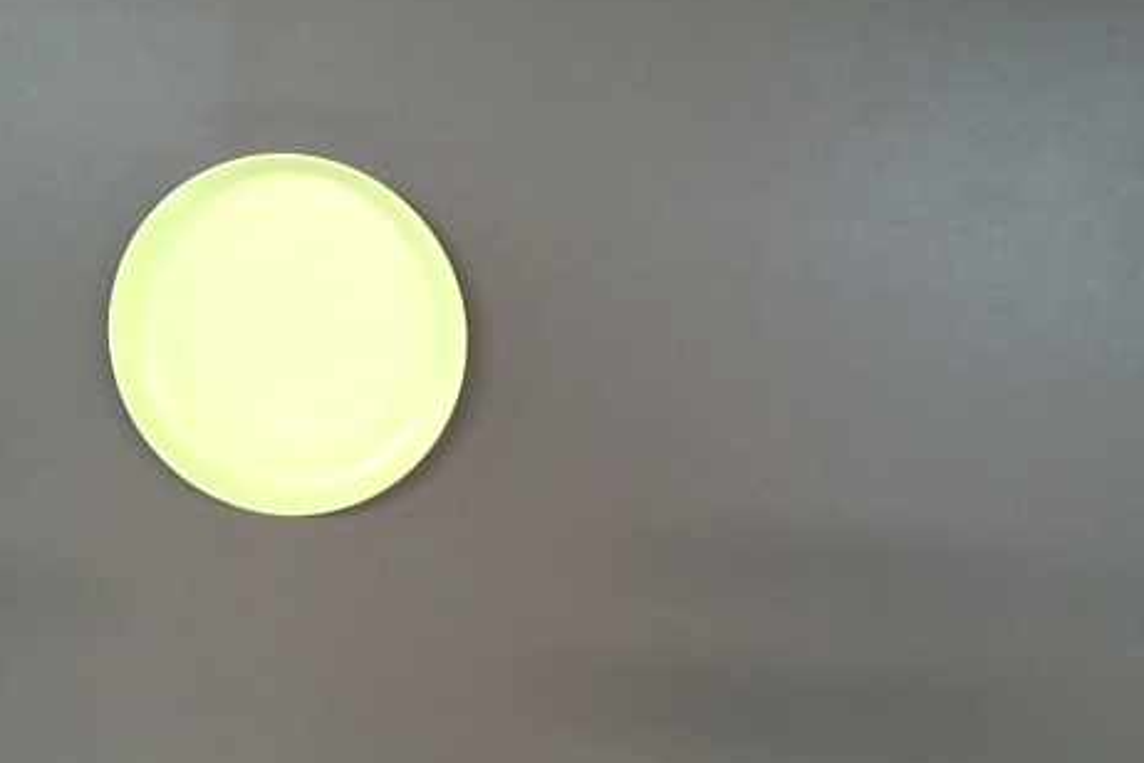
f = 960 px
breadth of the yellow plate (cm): 18.6
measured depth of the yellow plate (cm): 50.8
